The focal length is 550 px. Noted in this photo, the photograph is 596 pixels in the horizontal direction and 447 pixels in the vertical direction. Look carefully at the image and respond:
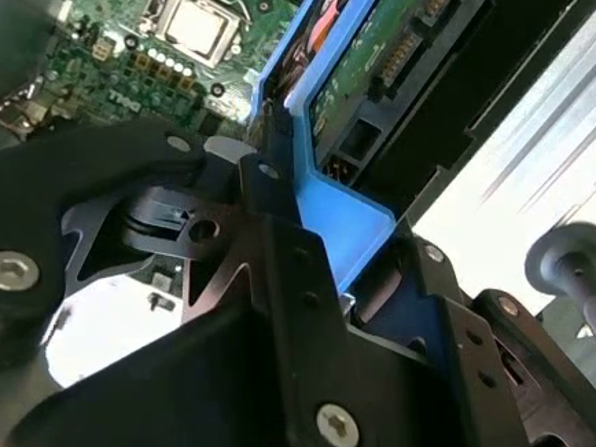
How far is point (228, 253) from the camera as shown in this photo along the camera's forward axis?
0.10 metres

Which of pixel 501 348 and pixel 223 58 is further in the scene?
pixel 223 58

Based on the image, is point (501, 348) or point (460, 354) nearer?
point (460, 354)

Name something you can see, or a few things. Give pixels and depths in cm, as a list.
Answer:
- blue rail (339, 217): 12.9 cm

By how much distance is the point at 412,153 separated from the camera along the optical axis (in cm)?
13.0

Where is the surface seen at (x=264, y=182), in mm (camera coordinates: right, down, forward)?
(-7, -9, 112)

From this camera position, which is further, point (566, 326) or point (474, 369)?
point (566, 326)

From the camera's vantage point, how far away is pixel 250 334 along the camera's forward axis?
0.262 ft

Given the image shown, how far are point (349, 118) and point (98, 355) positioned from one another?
21.86 inches

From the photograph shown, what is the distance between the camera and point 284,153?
0.448 feet

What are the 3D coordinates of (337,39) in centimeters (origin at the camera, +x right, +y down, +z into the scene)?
(1.1, -5.2, 15.2)

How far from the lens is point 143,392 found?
0.06 m

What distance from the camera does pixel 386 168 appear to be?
13.2 centimetres

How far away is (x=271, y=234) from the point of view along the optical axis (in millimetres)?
91

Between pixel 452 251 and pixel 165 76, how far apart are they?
309 millimetres

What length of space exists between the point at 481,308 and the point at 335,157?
4.8cm

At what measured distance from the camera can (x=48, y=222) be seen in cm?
7.6

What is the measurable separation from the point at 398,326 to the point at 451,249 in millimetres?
432
